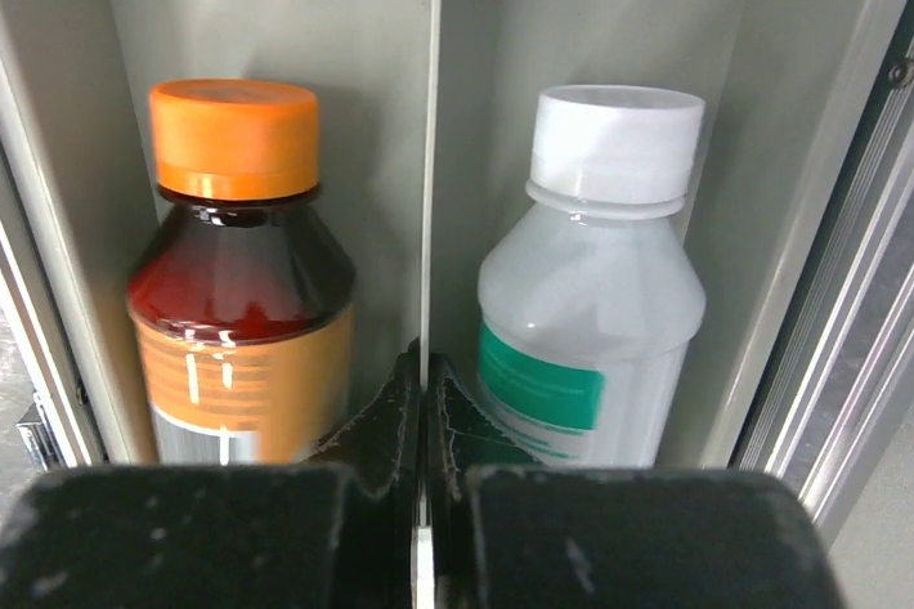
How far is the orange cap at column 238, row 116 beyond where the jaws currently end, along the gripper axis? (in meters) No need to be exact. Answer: 0.03
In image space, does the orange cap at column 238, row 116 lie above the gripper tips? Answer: yes
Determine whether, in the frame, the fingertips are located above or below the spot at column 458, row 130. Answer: below
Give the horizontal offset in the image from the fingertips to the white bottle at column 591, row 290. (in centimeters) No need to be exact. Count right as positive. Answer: 4
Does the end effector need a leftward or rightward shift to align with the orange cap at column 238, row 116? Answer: left
